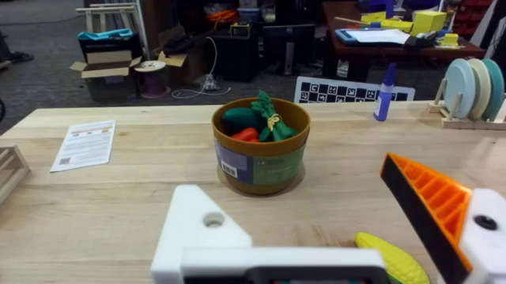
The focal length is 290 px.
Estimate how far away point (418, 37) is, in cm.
134.4
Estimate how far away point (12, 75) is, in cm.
347.9
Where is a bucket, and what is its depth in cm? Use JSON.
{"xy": [258, 165], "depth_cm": 38.5}
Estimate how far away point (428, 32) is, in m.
1.43
